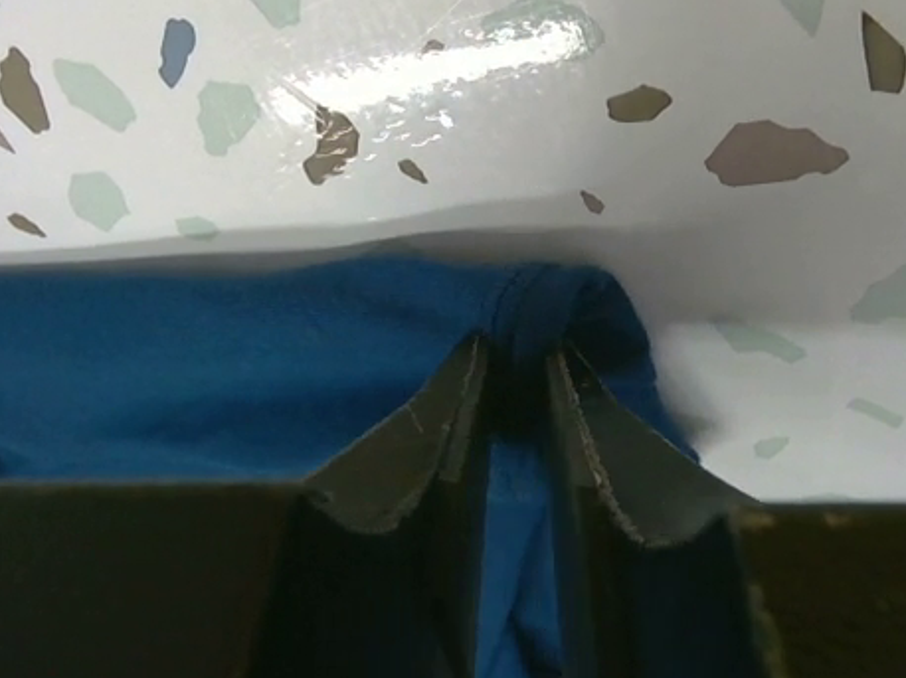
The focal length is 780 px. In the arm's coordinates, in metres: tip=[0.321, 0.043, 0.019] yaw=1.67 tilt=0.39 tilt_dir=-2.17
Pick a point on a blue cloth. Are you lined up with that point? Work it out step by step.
Blue cloth: pixel (68, 376)
Where the gripper would land: (514, 354)
Gap right in the picture ≈ -0.128 m
Gap up in the picture ≈ -0.047 m
Picture right, in the arm's axes = (cos(yaw), sin(yaw)) = (cos(1.67), sin(1.67)) = (-0.099, 0.995)
Picture up, in the arm's axes = (-sin(yaw), cos(yaw)) = (-0.995, -0.099)
Move = gap right × picture right + gap up × picture up = -0.128 × (-0.099, 0.995) + (-0.047) × (-0.995, -0.099) = (0.059, -0.123) m
New position = tip + move = (0.321, 0.043) + (0.059, -0.123) = (0.380, -0.080) m
Distance to move = √(0.059² + (-0.123)²) = 0.136 m
Lined up (within 0.02 m)? 0.136 ≥ 0.02, so no
